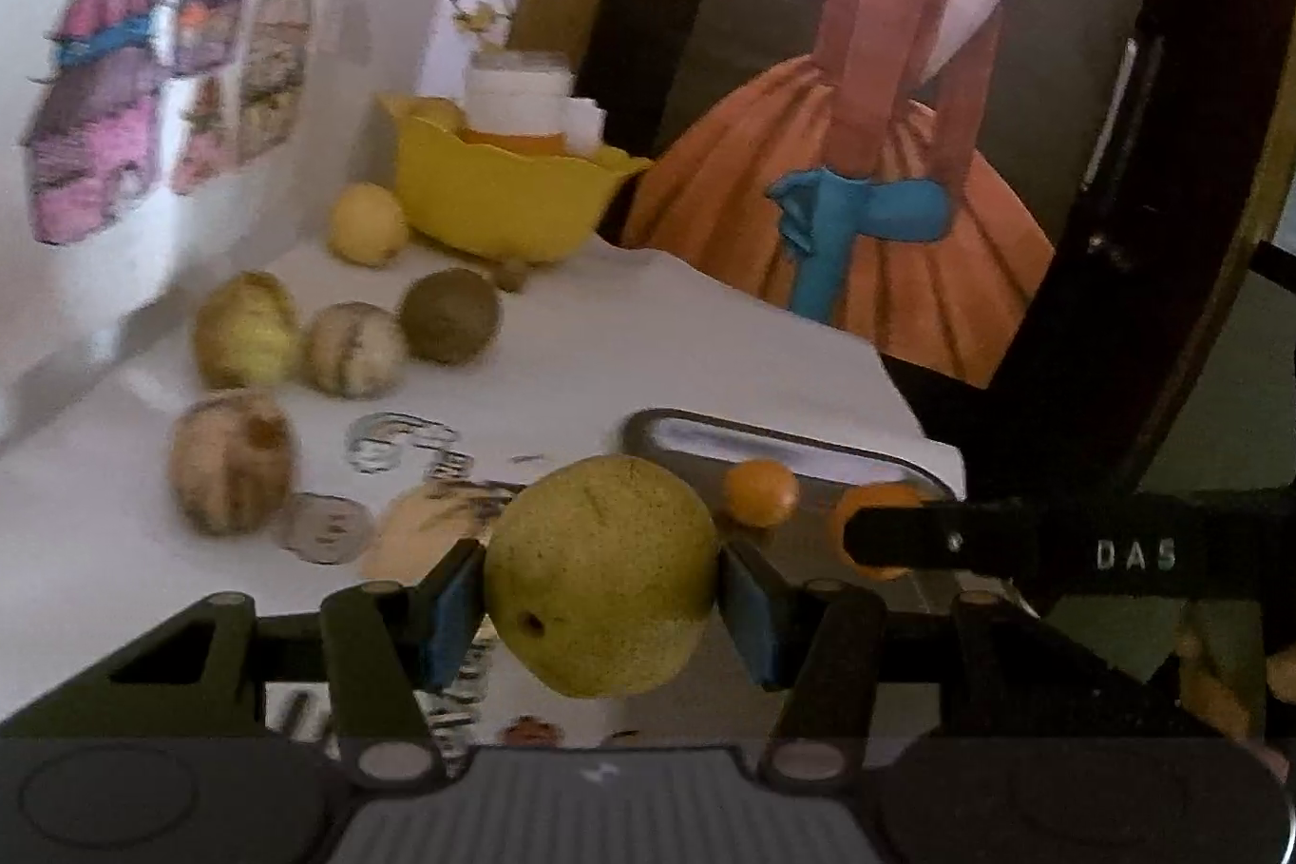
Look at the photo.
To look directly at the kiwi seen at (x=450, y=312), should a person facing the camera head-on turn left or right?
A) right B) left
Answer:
A) right
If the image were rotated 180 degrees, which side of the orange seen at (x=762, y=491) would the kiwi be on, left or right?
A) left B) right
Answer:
B) right
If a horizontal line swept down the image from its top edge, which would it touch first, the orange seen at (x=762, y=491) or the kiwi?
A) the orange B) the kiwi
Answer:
B) the kiwi
